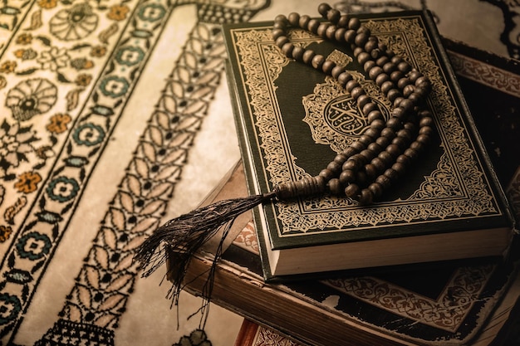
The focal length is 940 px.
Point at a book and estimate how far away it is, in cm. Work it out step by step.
Position in the image: (313, 138)
Edges: (228, 64), (502, 255)
Span in the image = √((502 − 228)² + (255 − 64)²) = 334 px
Real span ≈ 21.2 cm
Distance from the camera = focal length × real span ÷ span in the image = 940 × 21.2 ÷ 334 = 59.7 cm
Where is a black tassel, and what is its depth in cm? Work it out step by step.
Position in the image: (192, 241)
Edges: (142, 275), (273, 192)
Span in the image = √((273 − 142)² + (275 − 192)²) = 155 px
Real span ≈ 9.8 cm
Distance from the camera = focal length × real span ÷ span in the image = 940 × 9.8 ÷ 155 = 59.4 cm
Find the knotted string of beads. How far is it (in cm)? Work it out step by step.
Position in the image: (341, 171)
Edges: (142, 275), (409, 64)
Span in the image = √((409 − 142)² + (275 − 64)²) = 340 px
Real span ≈ 22.0 cm
Distance from the camera = focal length × real span ÷ span in the image = 940 × 22.0 ÷ 340 = 60.8 cm
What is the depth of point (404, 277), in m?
0.591
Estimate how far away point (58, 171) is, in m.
0.791
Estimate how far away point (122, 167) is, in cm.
79.8
